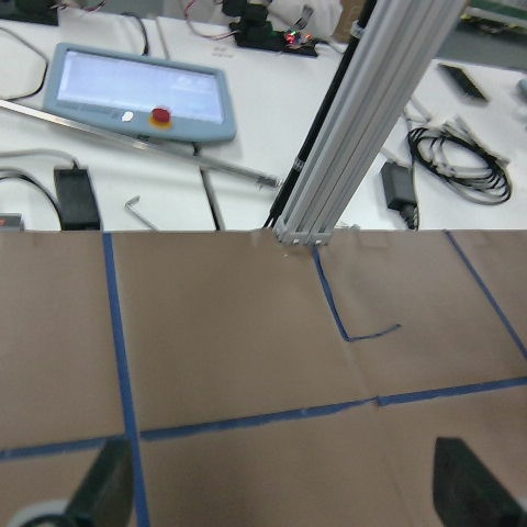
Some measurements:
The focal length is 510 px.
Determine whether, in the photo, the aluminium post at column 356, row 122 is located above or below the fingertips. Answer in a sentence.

In the photo, the aluminium post at column 356, row 122 is above the fingertips.

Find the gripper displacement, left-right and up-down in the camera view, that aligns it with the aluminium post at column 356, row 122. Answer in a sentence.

The move is 8.8 centimeters right and 15.7 centimeters up.

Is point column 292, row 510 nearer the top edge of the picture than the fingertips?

No.

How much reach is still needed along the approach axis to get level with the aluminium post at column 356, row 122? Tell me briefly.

35.0 centimeters in the pointing direction.

